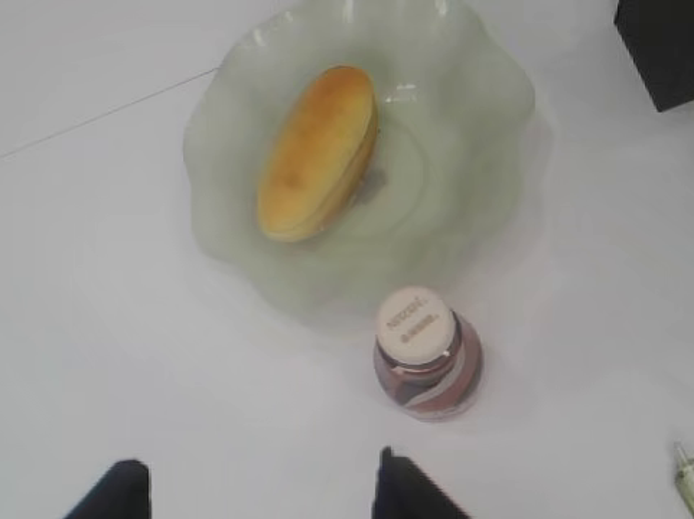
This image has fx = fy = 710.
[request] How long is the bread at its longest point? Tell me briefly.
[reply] It's about 11.9 centimetres long.
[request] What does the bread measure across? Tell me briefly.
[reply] Approximately 5.9 centimetres.
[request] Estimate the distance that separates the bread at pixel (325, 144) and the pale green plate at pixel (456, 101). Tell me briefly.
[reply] It's about 9.7 centimetres.
